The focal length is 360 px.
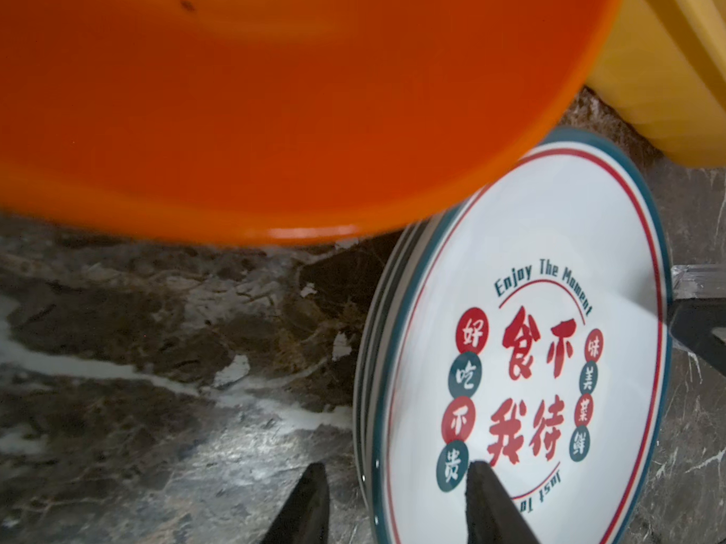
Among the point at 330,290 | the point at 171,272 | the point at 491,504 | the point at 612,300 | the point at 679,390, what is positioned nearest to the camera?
the point at 491,504

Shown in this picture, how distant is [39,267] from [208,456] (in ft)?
0.232

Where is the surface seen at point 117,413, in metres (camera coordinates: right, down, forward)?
(-0.071, 0.039, 0.111)

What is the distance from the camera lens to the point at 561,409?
6.69 inches

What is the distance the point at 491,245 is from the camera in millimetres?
131

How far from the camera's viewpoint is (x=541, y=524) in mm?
166

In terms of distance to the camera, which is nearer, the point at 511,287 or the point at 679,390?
the point at 511,287

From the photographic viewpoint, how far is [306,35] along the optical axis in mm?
72

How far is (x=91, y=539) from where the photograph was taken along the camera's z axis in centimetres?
11.0

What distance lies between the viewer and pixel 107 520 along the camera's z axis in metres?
0.111

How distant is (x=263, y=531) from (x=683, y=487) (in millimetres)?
420

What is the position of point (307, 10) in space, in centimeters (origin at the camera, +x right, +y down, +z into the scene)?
(-1.1, -4.9, 7.4)

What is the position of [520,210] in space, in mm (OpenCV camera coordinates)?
(62, -22, 135)

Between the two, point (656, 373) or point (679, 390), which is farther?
point (679, 390)

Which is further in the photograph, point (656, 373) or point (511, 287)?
point (656, 373)

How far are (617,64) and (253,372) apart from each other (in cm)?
21.0

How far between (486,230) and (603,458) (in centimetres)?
15.3

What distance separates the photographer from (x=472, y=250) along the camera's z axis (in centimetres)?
12.5

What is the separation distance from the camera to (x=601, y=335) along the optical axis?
0.587 feet

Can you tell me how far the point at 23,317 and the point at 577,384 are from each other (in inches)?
8.56

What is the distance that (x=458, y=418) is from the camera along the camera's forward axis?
0.443 feet

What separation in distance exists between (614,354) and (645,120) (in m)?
0.131

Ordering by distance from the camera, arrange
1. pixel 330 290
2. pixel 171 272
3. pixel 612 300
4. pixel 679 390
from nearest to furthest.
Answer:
pixel 171 272 → pixel 330 290 → pixel 612 300 → pixel 679 390
